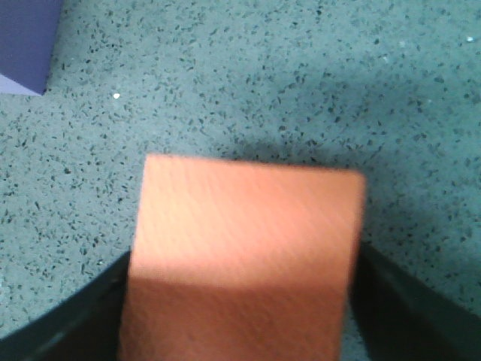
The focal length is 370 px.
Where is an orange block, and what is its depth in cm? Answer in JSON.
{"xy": [244, 252], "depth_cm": 9.6}
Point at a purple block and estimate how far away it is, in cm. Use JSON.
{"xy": [28, 22], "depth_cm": 16.9}
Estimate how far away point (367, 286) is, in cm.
9.9
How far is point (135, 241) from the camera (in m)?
0.099
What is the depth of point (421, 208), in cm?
14.8
